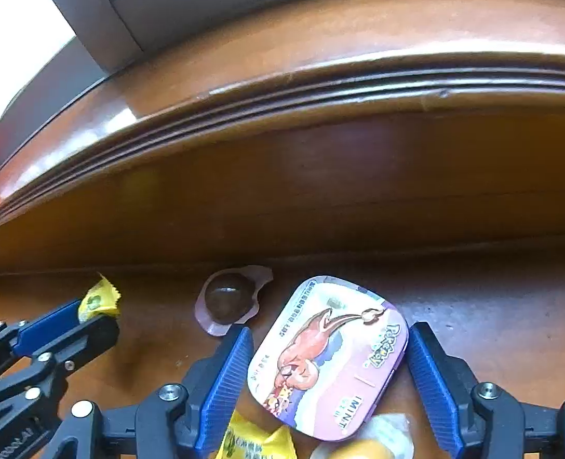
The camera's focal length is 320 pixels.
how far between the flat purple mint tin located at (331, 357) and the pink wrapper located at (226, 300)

72 mm.

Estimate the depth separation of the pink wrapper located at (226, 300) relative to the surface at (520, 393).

70 mm.

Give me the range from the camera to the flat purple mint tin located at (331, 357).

107 mm.

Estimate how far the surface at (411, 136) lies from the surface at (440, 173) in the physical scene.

22 mm.

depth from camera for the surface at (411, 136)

94 mm.

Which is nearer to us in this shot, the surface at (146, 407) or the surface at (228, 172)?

The surface at (146, 407).

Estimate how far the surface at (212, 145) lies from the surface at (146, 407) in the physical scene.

88 mm.

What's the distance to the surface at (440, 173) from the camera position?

105 mm.

